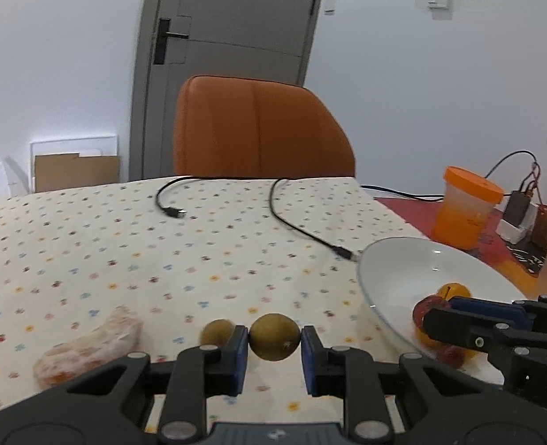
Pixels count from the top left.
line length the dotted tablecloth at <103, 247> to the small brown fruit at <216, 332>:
16.9 cm
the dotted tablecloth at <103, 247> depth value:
29.5 cm
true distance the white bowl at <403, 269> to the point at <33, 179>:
167.0 cm
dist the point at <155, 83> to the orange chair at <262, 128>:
101.3 cm
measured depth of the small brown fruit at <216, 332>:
20.0 cm
